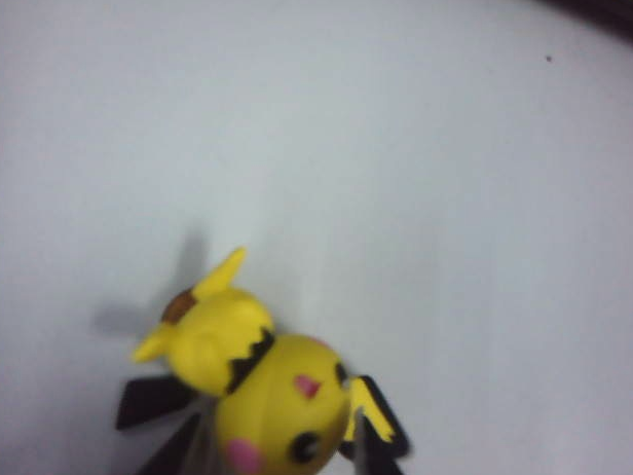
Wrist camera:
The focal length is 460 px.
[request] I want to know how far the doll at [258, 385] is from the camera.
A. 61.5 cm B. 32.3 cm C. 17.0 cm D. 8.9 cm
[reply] D
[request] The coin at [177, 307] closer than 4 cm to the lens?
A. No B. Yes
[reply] A
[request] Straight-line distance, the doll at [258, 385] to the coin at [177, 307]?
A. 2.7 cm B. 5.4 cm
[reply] A
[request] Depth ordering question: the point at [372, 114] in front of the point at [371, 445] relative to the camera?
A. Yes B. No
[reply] B
